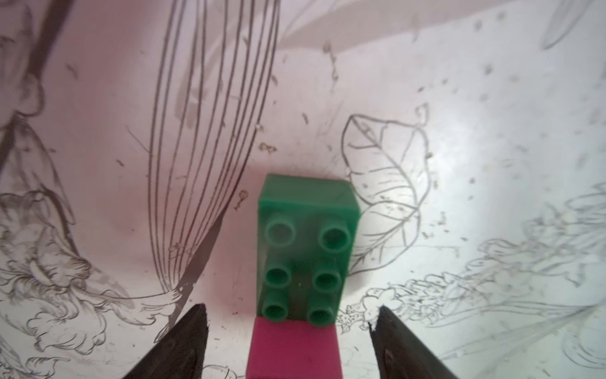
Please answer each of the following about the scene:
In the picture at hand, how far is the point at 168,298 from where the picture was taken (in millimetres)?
112

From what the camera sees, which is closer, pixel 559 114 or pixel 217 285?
pixel 559 114

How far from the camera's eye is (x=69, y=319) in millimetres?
121

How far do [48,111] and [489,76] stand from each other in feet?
0.476

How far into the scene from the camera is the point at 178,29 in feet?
0.217

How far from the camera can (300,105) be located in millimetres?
75

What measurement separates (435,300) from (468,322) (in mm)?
23

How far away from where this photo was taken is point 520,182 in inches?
3.36

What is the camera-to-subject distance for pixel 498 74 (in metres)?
0.071

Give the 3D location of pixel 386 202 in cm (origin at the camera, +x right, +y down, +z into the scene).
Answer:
(3.2, 0.5, 8.9)

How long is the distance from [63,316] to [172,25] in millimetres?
156

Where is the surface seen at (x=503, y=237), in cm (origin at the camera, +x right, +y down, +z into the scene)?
(8.0, 1.8, 9.5)

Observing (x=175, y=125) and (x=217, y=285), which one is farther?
(x=217, y=285)

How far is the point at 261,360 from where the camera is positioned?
0.075 meters

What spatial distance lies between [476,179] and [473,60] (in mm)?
38

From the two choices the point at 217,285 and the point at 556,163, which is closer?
the point at 556,163

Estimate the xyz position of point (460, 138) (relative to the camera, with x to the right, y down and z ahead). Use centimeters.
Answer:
(5.2, -1.6, 7.9)

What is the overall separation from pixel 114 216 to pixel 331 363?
101 millimetres

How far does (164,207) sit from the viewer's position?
9.1cm

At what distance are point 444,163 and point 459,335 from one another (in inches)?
3.58

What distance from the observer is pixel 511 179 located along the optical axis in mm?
85
